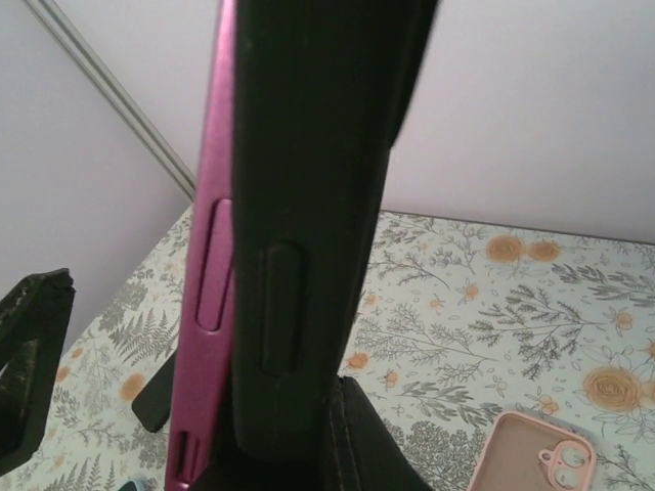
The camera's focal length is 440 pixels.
The real-world distance between the spot at column 599, row 432 and the spot at column 155, row 194 is approximately 79.6 cm.
The distance between the lens and the spot at column 155, row 194 is 86.4 cm.
distance from the spot at column 558, row 355 to the spot at column 380, row 378 is roughly 17.0 cm
Between the spot at column 616, row 94 and the spot at column 417, row 404, the distance is 31.8 cm.
The distance from the camera to the spot at column 558, row 355 is 41.6 cm.
